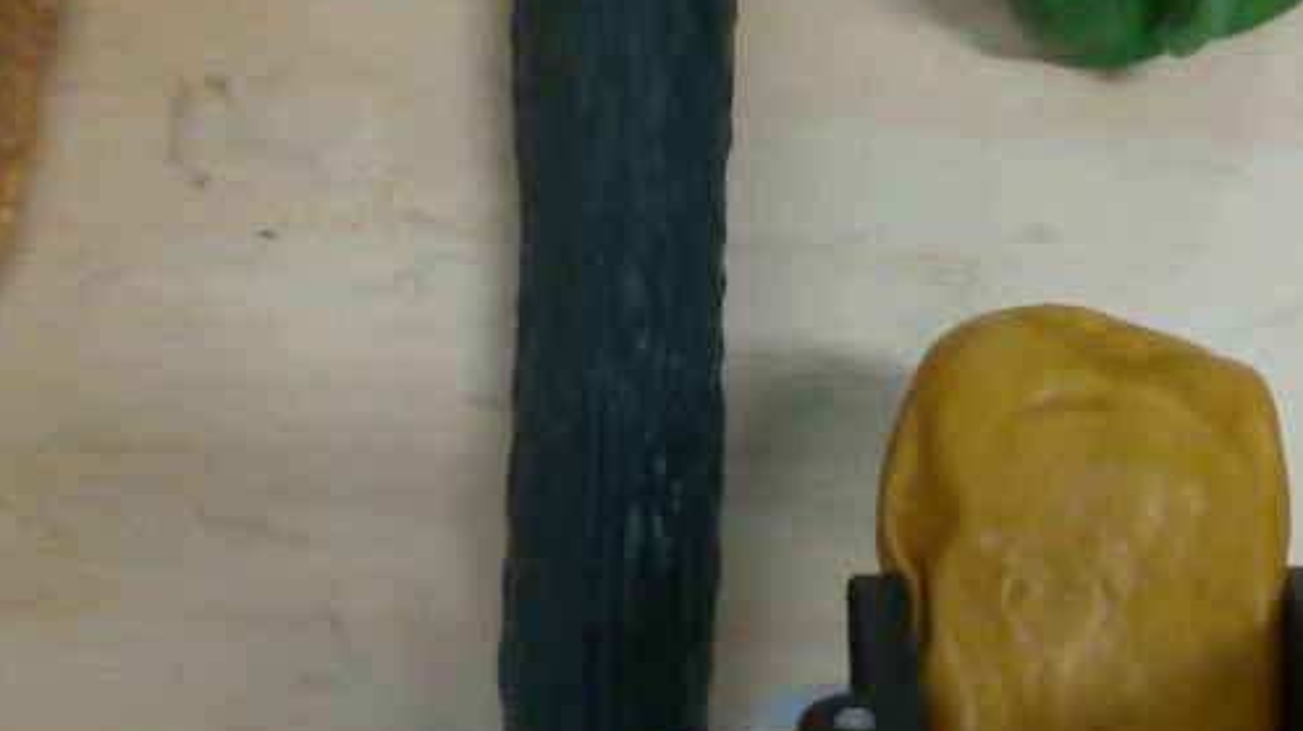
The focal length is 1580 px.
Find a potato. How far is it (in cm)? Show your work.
Location: (1084, 551)
Edge pixels: (912, 593), (1279, 610)
Size in the image = √((1279 − 912)² + (610 − 593)²) = 367 px
Actual size ≈ 4.2 cm
Distance = focal length × actual size / size in the image = 1580 × 4.2 / 367 = 18.1 cm
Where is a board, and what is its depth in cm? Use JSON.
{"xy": [258, 504], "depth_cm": 28.4}
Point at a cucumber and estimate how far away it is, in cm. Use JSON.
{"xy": [620, 318], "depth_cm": 25.6}
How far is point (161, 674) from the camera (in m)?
0.279
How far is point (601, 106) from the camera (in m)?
0.261
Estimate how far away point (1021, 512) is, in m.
0.181
